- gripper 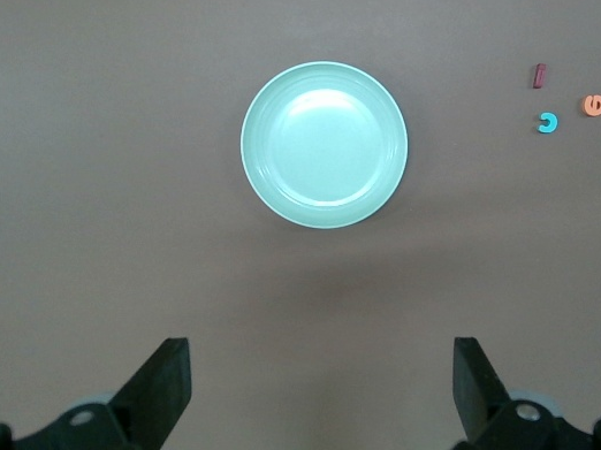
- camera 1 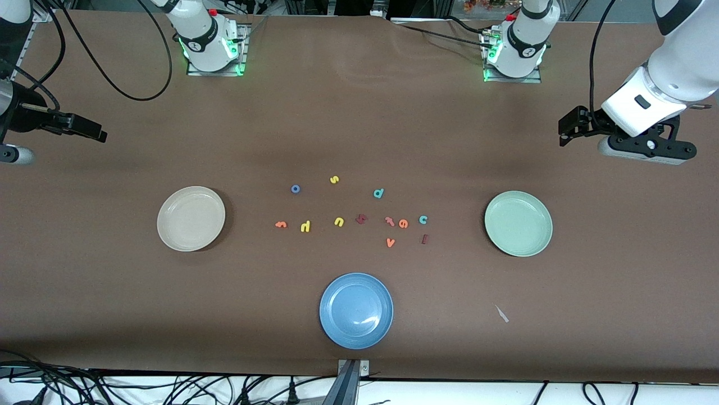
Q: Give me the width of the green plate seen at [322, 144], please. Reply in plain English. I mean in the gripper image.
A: In reality, the green plate seen at [322, 144] is 19.8 centimeters wide.
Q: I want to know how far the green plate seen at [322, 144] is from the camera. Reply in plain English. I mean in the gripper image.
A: Relative to the camera, the green plate seen at [322, 144] sits at a depth of 54.7 centimeters.
